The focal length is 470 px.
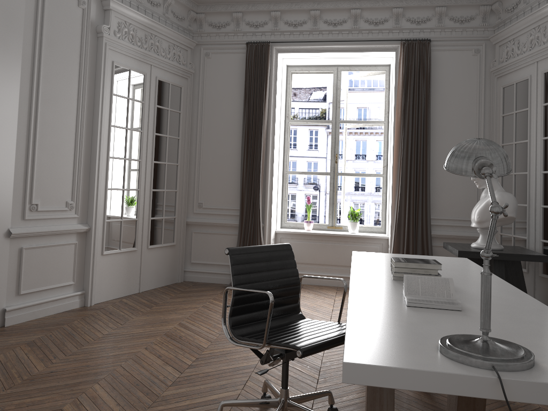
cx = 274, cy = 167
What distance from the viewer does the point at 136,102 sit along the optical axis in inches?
209

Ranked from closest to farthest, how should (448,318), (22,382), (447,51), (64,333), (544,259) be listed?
(448,318), (22,382), (64,333), (544,259), (447,51)

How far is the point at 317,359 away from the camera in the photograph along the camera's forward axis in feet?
11.4

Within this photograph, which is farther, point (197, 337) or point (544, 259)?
point (544, 259)

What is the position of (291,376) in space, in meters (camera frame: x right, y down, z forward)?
(0.12, 1.39, 3.14)

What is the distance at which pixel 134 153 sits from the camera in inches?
209

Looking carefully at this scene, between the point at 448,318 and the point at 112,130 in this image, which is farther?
the point at 112,130

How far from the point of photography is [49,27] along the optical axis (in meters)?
4.34

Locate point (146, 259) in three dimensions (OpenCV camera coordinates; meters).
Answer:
(-1.48, 1.07, 5.50)

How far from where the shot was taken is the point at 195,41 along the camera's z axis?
6184mm

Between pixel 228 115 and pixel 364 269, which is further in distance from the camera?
pixel 228 115

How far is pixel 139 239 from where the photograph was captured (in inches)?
212

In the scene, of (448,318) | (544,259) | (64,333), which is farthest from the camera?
(544,259)

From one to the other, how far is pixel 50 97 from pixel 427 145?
13.5ft

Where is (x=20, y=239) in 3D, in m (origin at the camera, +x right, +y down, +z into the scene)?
(-2.20, 0.63, 4.11)

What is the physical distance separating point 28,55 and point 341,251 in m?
4.23

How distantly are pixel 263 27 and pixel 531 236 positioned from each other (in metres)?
3.97

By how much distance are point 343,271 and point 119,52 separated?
150 inches

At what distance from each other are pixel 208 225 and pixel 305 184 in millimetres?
3669

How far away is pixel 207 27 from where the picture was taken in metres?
6.31

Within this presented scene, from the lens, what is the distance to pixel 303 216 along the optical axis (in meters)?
9.48

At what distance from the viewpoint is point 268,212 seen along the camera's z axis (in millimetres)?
6023

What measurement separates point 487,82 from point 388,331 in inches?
190
